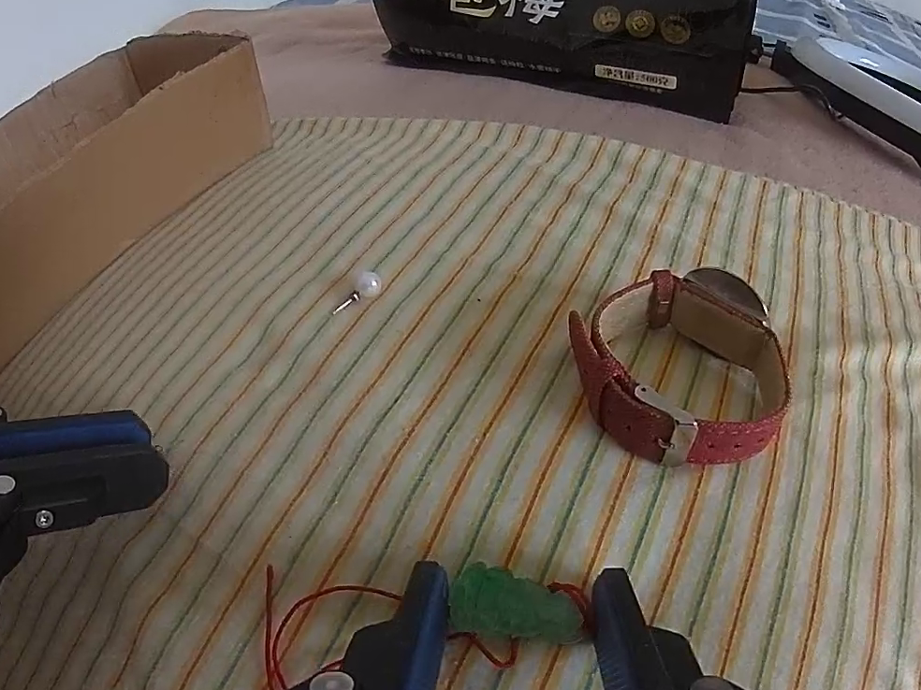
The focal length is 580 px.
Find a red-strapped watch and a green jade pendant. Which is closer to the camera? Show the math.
Red-strapped watch: at (681, 369), depth: about 16.4 cm
Green jade pendant: at (513, 603), depth: about 12.1 cm
Compare the depths: 12.1 < 16.4
Closer: green jade pendant
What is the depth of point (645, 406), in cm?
13.3
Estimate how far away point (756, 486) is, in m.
0.14
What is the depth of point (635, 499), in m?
0.14
